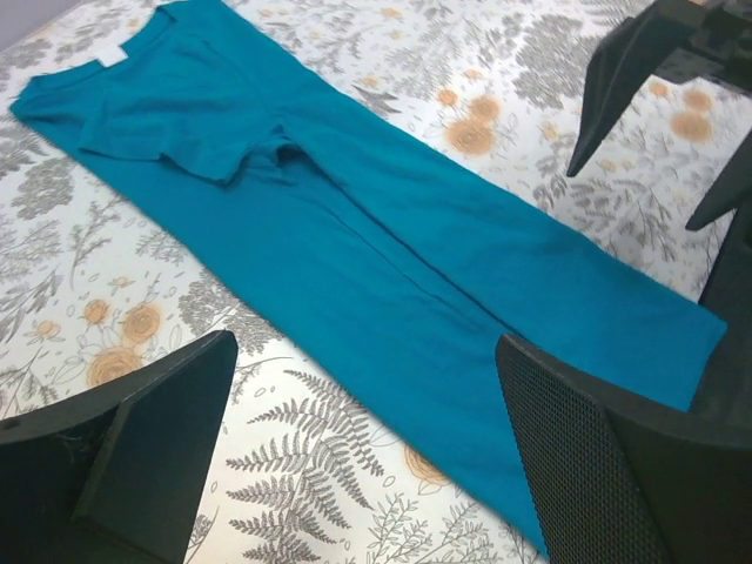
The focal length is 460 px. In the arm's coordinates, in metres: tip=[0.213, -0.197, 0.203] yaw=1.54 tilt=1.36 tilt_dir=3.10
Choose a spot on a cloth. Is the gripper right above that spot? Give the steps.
Cloth: pixel (401, 263)
Going straight down, the gripper lands at: (358, 439)
Gap right in the picture ≈ 0.033 m
Gap up in the picture ≈ 0.135 m
Picture right, in the arm's axes = (cos(yaw), sin(yaw)) = (cos(1.54), sin(1.54)) = (0.031, 1.000)
Picture up, in the arm's axes = (-sin(yaw), cos(yaw)) = (-1.000, 0.031)
Move = gap right · picture right + gap up · picture up = 0.033 · (0.031, 1.000) + 0.135 · (-1.000, 0.031) = (-0.134, 0.037) m
Target = tip + move = (0.213, -0.197) + (-0.134, 0.037) = (0.079, -0.160) m
Length of the move = √((-0.134)² + 0.037²) = 0.139 m
Lined up (within 0.02 m)? 0.139 ≥ 0.02, so no
